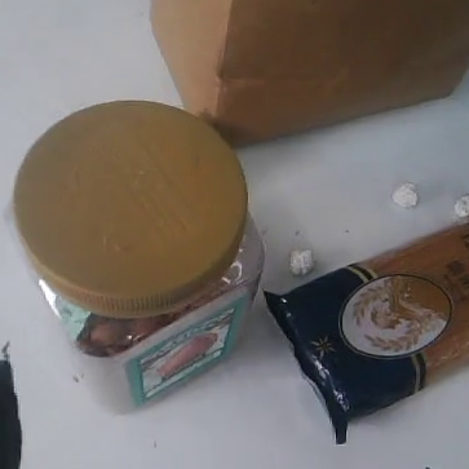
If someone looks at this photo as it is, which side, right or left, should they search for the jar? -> left
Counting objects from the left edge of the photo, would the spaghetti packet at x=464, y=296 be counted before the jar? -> no
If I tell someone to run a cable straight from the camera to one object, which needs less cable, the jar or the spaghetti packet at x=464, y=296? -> the jar
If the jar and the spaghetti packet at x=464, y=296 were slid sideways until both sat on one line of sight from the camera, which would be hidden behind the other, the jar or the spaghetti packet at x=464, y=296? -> the spaghetti packet
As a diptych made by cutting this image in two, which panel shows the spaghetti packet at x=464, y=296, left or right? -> right
